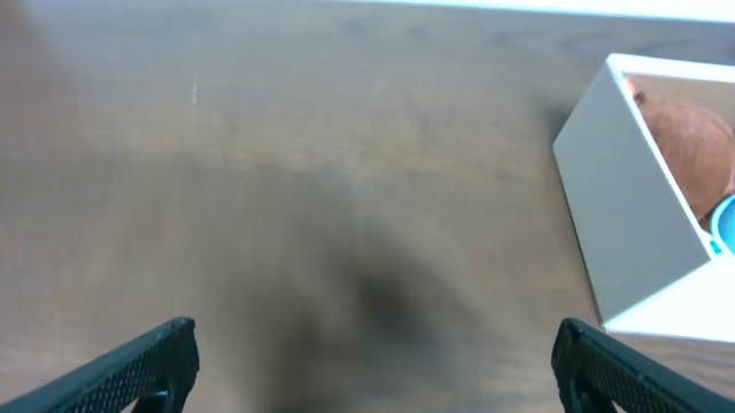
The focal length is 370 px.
**How far is the brown plush in front of your fingers, counting only the gripper's forward direction? (in cm) Digits only.**
18.6

**Which way and how far, horizontally and vertically, to line the fingers up with the brown plush? (in cm)**
right by 22.7; up by 0.5

